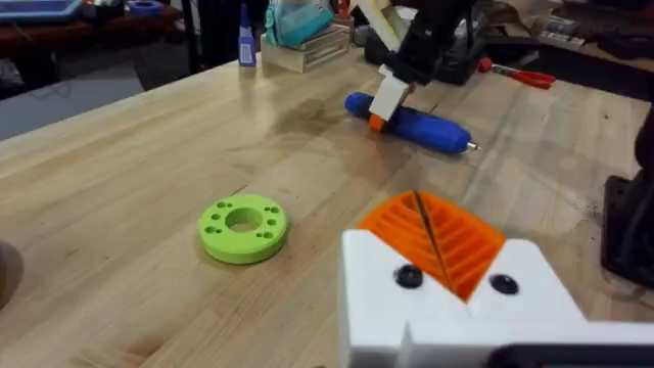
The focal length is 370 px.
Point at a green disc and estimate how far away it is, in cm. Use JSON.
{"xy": [243, 221], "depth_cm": 40.5}
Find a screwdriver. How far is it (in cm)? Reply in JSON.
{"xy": [434, 132], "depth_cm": 53.2}
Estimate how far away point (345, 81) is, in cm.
75.0
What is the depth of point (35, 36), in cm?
117.0
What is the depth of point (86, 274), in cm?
34.3
